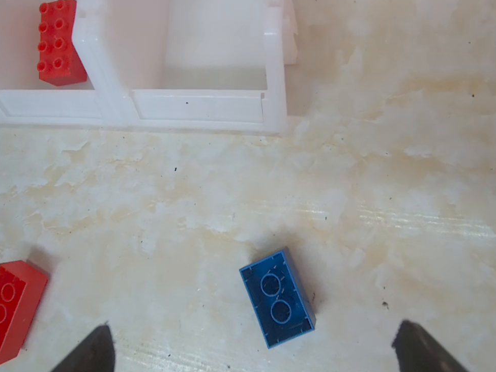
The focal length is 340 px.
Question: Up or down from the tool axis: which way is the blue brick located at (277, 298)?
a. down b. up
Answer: a

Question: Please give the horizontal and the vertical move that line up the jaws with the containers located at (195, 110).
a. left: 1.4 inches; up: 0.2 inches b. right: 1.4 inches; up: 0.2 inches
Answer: a

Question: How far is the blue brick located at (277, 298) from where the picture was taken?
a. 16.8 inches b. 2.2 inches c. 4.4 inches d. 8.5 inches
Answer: d

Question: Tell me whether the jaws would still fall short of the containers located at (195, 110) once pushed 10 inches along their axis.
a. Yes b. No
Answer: b

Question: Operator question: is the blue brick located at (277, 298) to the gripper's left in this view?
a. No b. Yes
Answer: a

